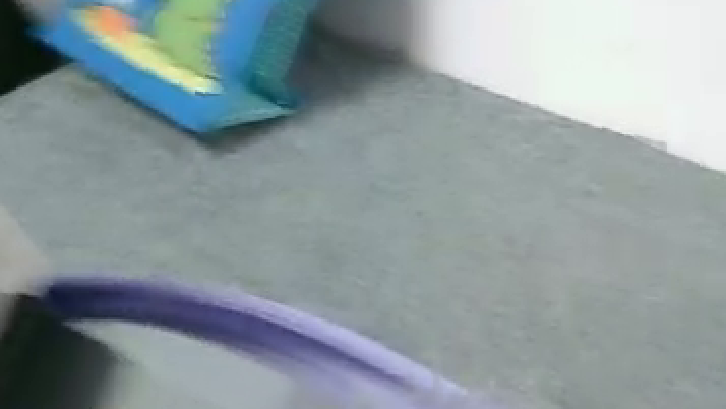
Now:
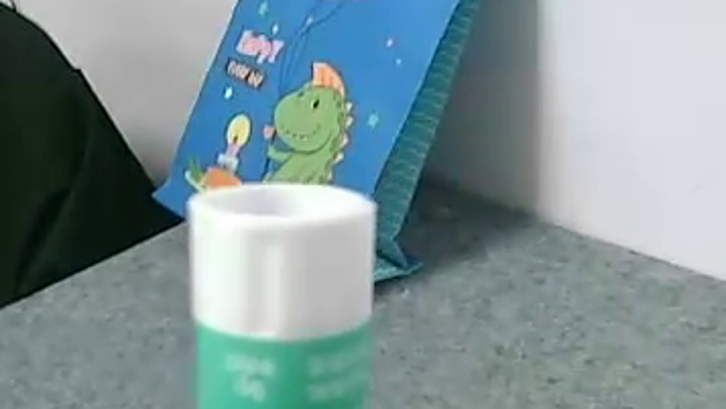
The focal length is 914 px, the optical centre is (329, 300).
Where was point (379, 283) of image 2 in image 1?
[264, 122]
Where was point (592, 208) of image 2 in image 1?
[471, 57]
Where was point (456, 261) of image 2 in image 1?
[343, 105]
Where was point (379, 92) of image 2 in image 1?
out of view
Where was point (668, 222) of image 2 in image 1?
[537, 71]
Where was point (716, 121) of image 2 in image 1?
out of view
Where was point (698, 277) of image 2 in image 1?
[561, 123]
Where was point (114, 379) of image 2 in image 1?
[10, 208]
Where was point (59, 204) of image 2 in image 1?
out of view
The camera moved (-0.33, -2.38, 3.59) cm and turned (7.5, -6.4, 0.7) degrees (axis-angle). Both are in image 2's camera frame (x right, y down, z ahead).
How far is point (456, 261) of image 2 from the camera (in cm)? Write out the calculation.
In image 1: (343, 105)
Lens distortion: small
Without the rotation = (343, 105) rotated by (-7.5, 6.4, -0.7) degrees = (443, 226)
Shift in y = 226 - 261 = -35 px
Pixels from centre = 226 - 300 = -74 px
Depth = (focal length * move down - pixels from centre * move ahead) / shift = (914 * (-2.38) - (-74) * 3.59) / (-35) = (-2175.32 - (-265.66)) / (-35) = -1909.66 / (-35) = 54.6 cm
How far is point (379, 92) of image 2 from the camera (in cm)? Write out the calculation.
In image 1: out of view, so can't triangulate
Depth ≈ 51.4 cm
